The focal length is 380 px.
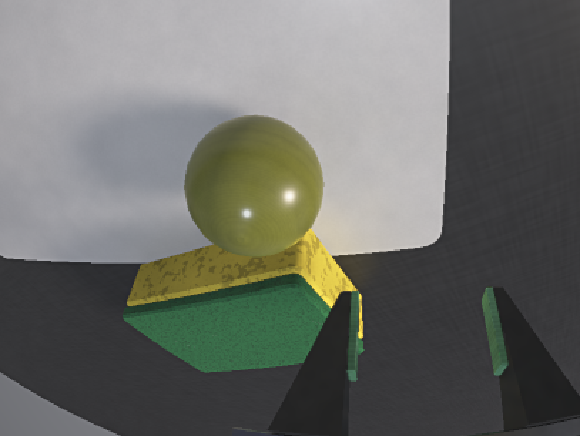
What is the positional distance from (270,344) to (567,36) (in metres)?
0.16

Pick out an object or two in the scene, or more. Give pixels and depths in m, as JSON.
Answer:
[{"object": "ball", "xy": [254, 185], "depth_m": 0.089}, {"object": "sponge", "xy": [238, 305], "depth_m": 0.136}]

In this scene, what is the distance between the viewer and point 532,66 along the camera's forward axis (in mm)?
89

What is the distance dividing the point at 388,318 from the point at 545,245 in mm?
89

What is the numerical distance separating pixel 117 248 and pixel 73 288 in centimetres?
7.4

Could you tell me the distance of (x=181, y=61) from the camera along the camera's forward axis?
0.10 m

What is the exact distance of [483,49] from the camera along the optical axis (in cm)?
8.9

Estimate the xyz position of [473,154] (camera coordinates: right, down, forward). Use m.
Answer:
(0.061, -0.021, 0.115)

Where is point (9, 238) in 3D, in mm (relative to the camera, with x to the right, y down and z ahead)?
(-171, 19, 191)

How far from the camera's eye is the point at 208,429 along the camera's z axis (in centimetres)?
46.1

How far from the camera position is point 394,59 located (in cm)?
9.6

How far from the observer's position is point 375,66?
0.10 metres

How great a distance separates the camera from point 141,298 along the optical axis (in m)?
0.16

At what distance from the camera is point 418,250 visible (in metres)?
0.15
